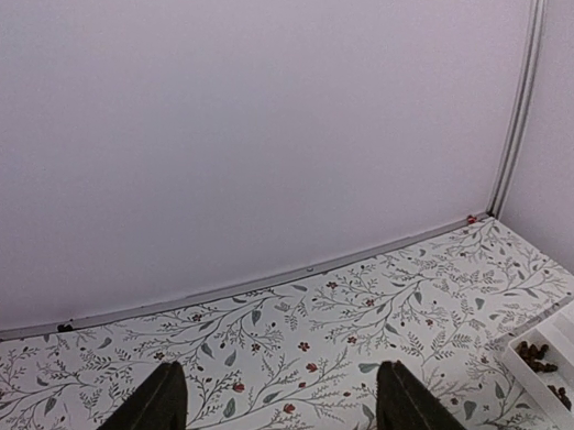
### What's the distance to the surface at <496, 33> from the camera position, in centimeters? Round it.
62 cm.

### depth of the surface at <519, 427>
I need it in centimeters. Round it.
39 cm.

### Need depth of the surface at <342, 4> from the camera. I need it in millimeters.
480 mm.

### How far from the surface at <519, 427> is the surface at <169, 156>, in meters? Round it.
0.62 m.

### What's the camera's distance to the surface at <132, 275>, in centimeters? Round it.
57 cm.

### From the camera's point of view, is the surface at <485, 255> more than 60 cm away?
Yes.

